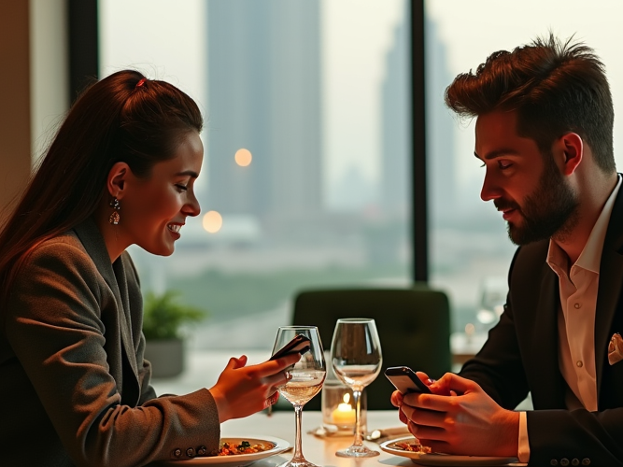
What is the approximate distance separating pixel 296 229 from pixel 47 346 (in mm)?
3091

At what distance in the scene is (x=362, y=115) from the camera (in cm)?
455

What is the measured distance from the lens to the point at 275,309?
4.63 metres

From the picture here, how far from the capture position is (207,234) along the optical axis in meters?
4.66

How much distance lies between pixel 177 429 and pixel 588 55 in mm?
1108

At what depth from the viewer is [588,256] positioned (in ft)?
6.22

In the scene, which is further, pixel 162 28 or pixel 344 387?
pixel 162 28

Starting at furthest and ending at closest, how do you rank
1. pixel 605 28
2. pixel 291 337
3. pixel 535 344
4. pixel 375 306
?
pixel 605 28
pixel 375 306
pixel 535 344
pixel 291 337

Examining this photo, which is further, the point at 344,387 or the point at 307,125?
the point at 307,125

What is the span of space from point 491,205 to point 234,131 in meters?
1.31

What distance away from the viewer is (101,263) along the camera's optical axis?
179 cm

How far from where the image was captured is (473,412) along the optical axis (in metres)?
1.57

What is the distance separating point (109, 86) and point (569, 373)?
1.10m

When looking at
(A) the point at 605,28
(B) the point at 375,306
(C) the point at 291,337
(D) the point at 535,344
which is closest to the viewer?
(C) the point at 291,337

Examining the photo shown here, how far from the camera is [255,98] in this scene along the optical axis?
4.63m

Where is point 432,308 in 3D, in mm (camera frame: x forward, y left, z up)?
(3049, -397, -246)

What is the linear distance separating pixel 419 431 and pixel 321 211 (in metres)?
3.03

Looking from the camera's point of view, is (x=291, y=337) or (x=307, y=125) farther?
(x=307, y=125)

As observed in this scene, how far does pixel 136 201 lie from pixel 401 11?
2.96 m

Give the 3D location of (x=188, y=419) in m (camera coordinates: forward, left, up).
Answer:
(1.60, 0.21, -0.32)

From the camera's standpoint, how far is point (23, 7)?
4337 mm

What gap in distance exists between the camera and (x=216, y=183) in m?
4.66

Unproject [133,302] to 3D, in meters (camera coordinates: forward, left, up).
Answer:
(2.04, 0.38, -0.15)
